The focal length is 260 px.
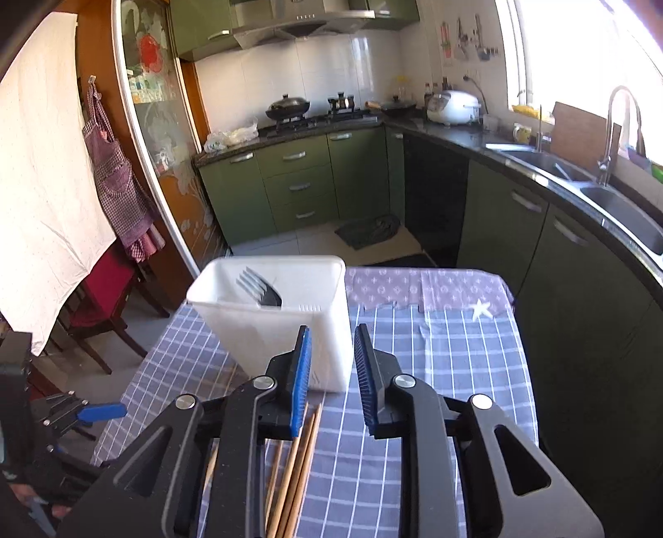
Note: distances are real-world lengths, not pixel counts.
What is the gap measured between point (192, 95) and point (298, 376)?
2141mm

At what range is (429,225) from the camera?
52.06 inches

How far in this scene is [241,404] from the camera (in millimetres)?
67

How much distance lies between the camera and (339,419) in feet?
0.83

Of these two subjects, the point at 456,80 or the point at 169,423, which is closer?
the point at 169,423

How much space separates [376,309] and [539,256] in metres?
0.59

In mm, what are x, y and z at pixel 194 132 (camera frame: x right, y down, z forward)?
(-966, -1007, 1440)

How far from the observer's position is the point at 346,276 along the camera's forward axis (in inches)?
17.40

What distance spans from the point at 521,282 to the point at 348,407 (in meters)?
0.75

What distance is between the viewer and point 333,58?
1510 mm

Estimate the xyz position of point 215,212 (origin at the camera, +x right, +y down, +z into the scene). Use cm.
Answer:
(-80.9, -43.2, 165.5)

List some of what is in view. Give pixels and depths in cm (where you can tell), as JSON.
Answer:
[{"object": "sink counter", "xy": [580, 174]}, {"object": "black fork", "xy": [260, 287], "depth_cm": 24.8}, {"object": "holder", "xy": [273, 326], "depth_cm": 19.8}, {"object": "chopsticks", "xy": [298, 467], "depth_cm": 21.1}]

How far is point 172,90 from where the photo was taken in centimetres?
108.0

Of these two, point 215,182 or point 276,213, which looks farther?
point 276,213

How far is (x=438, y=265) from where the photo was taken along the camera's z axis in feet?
4.41

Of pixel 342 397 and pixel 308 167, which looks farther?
pixel 308 167

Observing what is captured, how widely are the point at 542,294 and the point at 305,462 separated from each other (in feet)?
2.55

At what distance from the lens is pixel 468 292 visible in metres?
0.36
